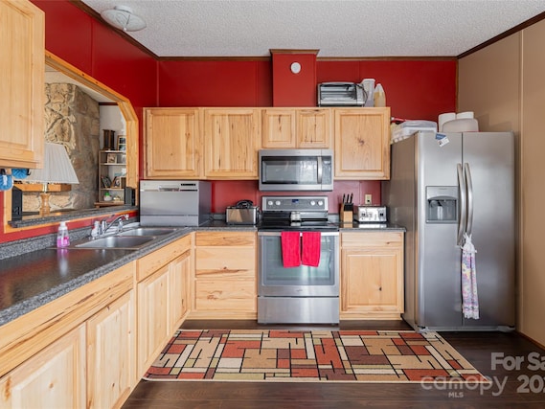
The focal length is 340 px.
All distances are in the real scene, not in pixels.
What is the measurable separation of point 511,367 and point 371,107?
252 centimetres

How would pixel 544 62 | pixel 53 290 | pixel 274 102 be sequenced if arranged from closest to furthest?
pixel 53 290 < pixel 544 62 < pixel 274 102

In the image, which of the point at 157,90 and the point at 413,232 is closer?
the point at 413,232

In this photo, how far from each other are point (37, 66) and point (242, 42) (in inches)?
87.9

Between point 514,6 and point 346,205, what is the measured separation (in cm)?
217

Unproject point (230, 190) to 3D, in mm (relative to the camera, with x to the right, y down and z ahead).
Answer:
(-476, -164, 3906)

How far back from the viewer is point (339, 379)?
89.5 inches

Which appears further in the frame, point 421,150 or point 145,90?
point 145,90

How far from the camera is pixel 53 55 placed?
221 centimetres

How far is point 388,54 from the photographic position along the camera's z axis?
3.74 metres

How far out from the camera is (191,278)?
323 centimetres

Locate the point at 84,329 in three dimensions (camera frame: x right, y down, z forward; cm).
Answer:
(-81, 55, 151)

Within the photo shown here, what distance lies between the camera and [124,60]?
320 cm

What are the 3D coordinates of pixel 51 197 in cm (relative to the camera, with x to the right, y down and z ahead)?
(-202, -6, 319)

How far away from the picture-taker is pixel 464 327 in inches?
115

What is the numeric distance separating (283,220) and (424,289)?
1.51 metres

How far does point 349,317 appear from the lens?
3.26m

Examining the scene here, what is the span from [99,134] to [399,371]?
4.11 metres

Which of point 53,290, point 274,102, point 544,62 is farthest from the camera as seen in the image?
point 274,102

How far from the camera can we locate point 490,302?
292cm

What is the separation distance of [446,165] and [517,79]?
3.19 ft

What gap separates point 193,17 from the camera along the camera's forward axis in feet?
9.60
